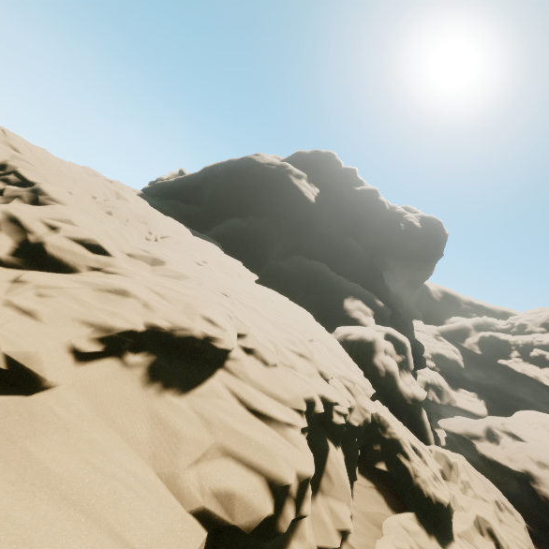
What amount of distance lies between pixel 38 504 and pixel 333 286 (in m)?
34.7

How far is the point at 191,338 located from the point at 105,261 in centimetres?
432

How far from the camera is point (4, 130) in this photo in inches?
534

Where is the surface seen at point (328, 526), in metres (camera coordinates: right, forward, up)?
(1.54, 8.40, -7.18)

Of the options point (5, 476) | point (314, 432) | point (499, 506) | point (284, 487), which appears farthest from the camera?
point (499, 506)

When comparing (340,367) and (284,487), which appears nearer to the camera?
(284,487)

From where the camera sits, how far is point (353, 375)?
52.6 feet

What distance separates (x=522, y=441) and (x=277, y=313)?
1286 inches

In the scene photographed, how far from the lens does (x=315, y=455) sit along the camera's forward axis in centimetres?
952

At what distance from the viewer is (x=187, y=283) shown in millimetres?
10937

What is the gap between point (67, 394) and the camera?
5503mm

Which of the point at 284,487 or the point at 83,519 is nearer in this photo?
the point at 83,519

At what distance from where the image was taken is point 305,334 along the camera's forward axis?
13.2 metres

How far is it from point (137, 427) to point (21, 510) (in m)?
2.02

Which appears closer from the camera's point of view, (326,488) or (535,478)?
(326,488)

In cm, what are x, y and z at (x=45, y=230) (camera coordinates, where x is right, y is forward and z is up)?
(-667, 879, 126)

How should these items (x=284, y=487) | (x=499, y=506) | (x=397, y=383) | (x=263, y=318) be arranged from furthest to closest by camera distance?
(x=397, y=383) > (x=499, y=506) > (x=263, y=318) > (x=284, y=487)

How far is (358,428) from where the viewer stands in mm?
13307

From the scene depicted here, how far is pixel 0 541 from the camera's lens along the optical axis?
3.47m

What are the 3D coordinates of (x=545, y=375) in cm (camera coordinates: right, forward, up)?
(4125, 4512, -1534)

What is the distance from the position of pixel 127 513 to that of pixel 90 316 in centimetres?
417

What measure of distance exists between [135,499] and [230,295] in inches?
323

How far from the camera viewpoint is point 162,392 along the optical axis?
665 cm
